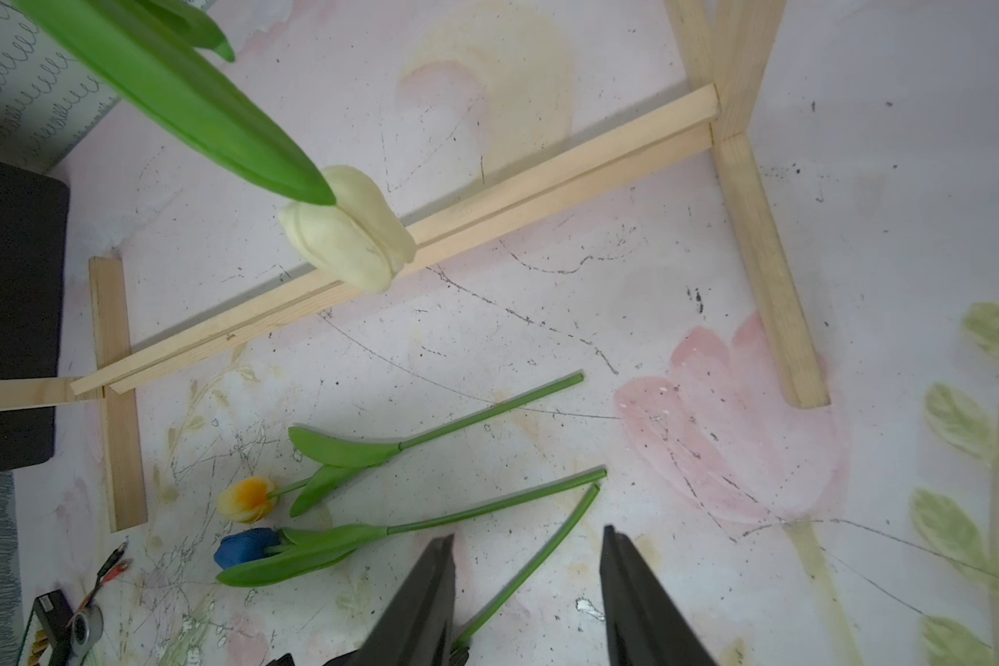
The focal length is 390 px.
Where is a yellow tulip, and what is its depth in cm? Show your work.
Pixel: (247, 504)
Edge pixels: (238, 483), (257, 520)
Apparent span = √((257 - 238)² + (520 - 483)²) = 42 px
Actual span ≈ 3.1 cm
Depth = focal length · actual span / apparent span = 390 · 3.1 / 42 = 28.8 cm
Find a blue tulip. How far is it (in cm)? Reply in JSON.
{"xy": [243, 547], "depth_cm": 29.2}
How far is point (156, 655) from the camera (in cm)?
38.0
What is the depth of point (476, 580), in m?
0.254
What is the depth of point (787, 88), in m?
0.199
